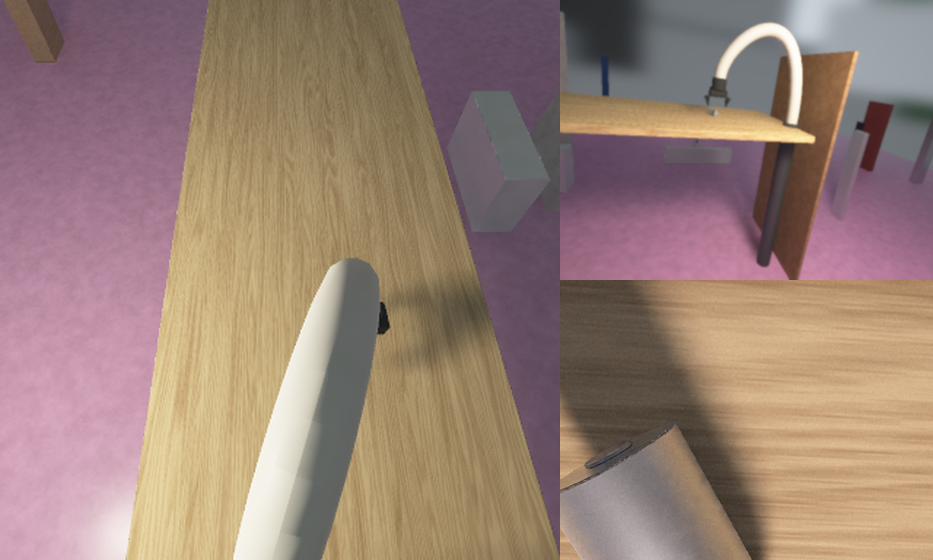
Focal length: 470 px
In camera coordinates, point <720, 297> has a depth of 0.12 meters.
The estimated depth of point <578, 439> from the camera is 0.13 meters.
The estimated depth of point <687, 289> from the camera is 0.12 meters.
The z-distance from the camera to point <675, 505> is 0.10 meters.
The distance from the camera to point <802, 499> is 0.13 meters.
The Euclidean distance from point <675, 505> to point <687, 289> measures 0.05 meters.
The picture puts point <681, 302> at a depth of 0.12 meters.
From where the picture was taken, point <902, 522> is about 0.13 meters away.
